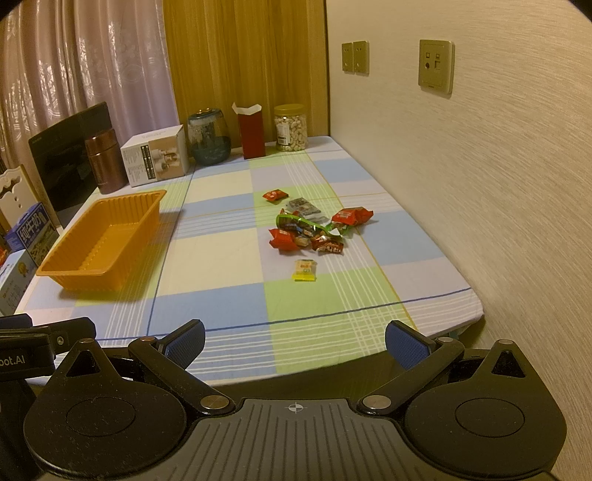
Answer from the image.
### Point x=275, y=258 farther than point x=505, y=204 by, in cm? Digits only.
17.6

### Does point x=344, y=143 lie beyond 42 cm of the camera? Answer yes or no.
Yes.

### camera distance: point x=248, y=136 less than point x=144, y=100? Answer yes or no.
Yes.

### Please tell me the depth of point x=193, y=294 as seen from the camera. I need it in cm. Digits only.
39.0

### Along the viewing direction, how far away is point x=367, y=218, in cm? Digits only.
48.3

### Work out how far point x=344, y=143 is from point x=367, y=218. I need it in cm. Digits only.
43.5

